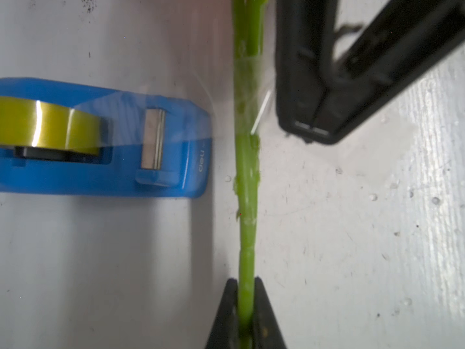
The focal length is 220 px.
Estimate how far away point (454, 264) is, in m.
0.108
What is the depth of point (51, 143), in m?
0.094
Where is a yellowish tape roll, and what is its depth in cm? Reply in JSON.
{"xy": [15, 121], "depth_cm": 8.9}
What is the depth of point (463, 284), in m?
0.107
